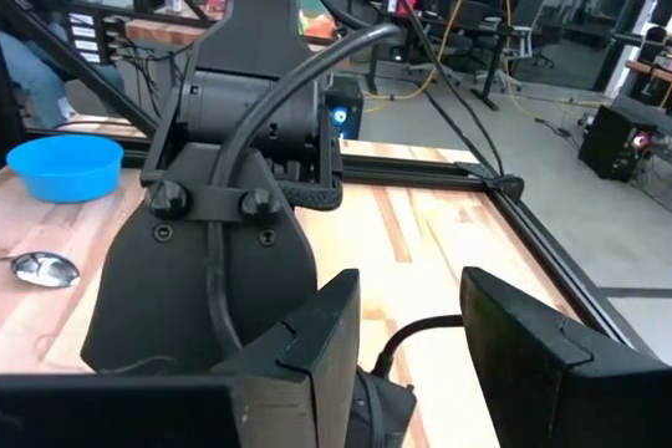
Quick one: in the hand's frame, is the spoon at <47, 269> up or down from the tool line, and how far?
It's 12.8 cm down.
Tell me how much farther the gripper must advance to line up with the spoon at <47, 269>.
Still 26.1 cm.
